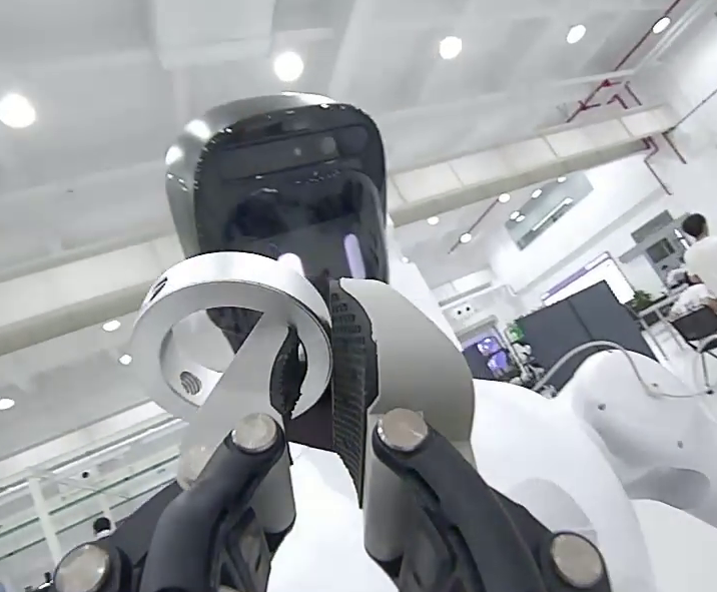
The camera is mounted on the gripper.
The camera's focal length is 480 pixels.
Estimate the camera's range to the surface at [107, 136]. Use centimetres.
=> About 410.3 centimetres
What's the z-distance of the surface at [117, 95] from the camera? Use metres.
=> About 3.835 metres
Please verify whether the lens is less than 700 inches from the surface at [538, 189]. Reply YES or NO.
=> YES
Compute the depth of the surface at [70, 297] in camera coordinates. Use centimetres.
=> About 462.4 centimetres
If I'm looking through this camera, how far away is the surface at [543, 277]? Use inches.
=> About 279.2 inches
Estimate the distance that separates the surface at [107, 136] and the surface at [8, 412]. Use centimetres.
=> About 430.4 centimetres
